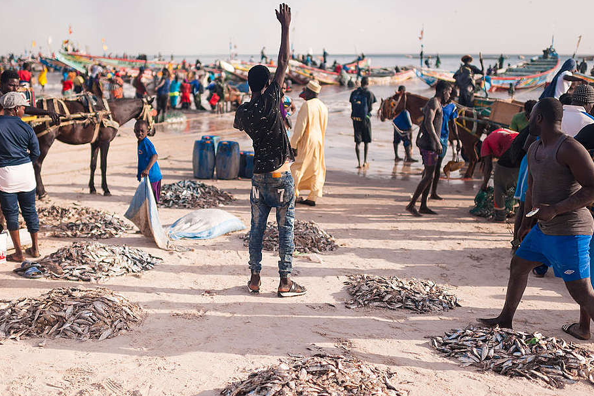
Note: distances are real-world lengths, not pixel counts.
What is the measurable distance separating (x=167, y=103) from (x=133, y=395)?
789 inches

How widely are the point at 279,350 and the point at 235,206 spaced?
16.5 feet

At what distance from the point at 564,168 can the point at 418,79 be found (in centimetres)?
5628

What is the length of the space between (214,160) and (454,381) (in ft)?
26.0

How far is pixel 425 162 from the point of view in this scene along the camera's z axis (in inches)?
339

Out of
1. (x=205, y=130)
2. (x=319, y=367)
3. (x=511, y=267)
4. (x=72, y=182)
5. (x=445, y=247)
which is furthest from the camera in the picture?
(x=205, y=130)

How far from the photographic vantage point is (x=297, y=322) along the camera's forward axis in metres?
4.94

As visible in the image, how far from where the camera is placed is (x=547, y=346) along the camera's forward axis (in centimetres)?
426

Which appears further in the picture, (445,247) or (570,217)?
(445,247)

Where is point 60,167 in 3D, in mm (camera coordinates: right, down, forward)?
(-5288, -682, 11662)

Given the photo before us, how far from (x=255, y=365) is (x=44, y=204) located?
606 cm

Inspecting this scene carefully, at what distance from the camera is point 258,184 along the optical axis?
5201 millimetres

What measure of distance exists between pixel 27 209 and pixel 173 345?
2.85 meters

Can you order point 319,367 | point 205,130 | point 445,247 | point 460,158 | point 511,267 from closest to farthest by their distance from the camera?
1. point 319,367
2. point 511,267
3. point 445,247
4. point 460,158
5. point 205,130

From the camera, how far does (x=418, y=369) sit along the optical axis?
4173mm

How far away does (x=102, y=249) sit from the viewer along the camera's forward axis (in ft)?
20.2

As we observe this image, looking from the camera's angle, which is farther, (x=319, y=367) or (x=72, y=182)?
(x=72, y=182)

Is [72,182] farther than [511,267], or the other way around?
[72,182]

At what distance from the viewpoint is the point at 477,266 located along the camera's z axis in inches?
267

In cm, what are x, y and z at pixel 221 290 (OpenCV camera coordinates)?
(-82, 99, 565)

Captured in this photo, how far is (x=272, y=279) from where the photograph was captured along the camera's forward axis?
19.7 ft

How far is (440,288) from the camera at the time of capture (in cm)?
581

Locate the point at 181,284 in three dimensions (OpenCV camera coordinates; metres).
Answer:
(-1.27, 0.95, 5.76)
